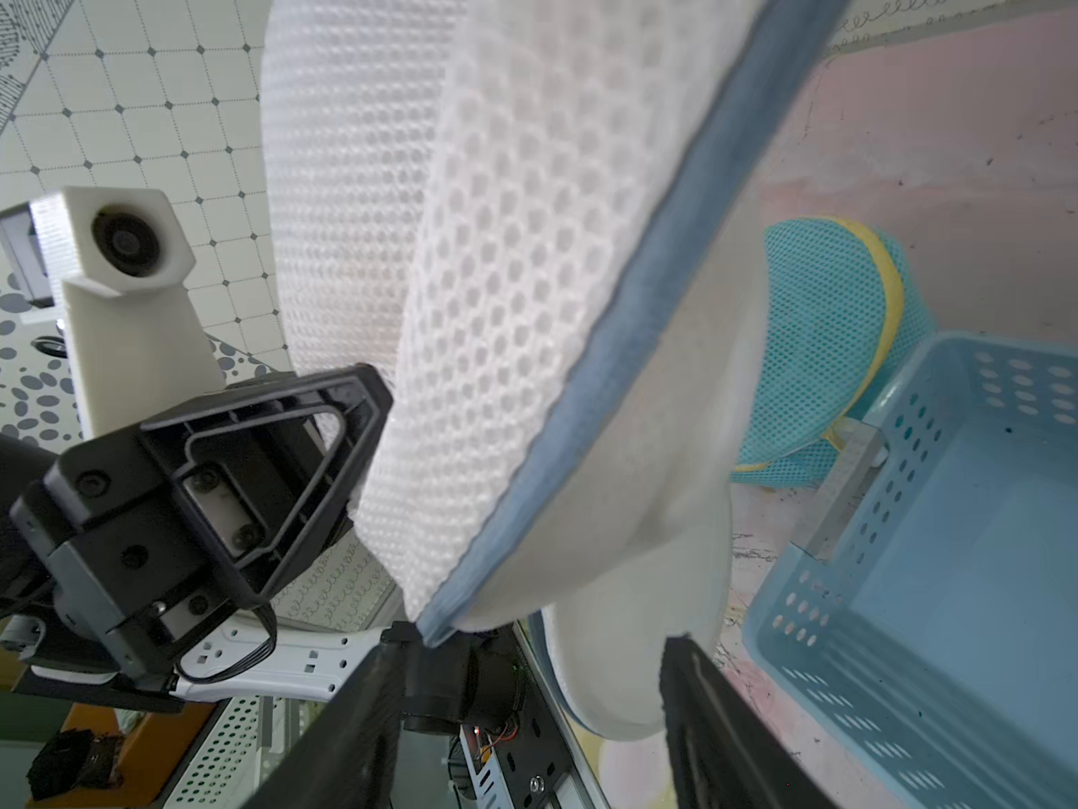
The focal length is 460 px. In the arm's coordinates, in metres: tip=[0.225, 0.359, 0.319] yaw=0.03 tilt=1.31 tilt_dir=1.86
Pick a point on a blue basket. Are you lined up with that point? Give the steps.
Blue basket: pixel (1015, 571)
Spot straight below the gripper: (908, 791)
Error right in the picture ≈ 0.097 m
Error up in the picture ≈ 0.087 m
Picture right, in the arm's axes = (cos(yaw), sin(yaw)) = (cos(0.03), sin(0.03)) = (1.000, 0.030)
Picture up, in the arm's axes = (-sin(yaw), cos(yaw)) = (-0.030, 1.000)
Move = error right × picture right + error up × picture up = 0.097 × (1.000, 0.030) + 0.087 × (-0.030, 1.000) = (0.094, 0.090) m
Goal = tip + move = (0.225, 0.359) + (0.094, 0.090) = (0.319, 0.449) m
Length of the move = √(0.094² + 0.090²) = 0.130 m
Lined up (within 0.02 m)? 0.130 ≥ 0.02, so no
